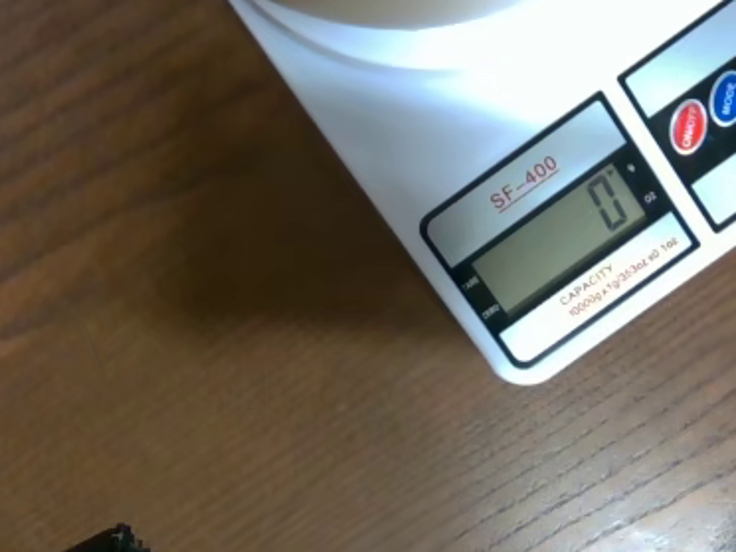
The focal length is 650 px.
Query: If the arm reached for the image centre instead of the scale at (x=576, y=137), which way would it need to shift to reach the scale at (x=576, y=137), left or right?
Result: Right.
Query: Scanning the photo from top to bottom, which of the display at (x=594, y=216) or the red button at (x=689, y=121) would you reach first?
Result: The red button.
Query: If this photo were flipped top to bottom, which half would the display appear in, right or left?
Result: Right.
Query: Would a line sliding down from the top of the photo reach the red button at (x=689, y=121) before the display?
Result: Yes.
Query: Suppose a robot must pull the display, not push it, so it ends up further off-centre in the image. Which side of the display should the gripper hold, left or right?
Result: Right.
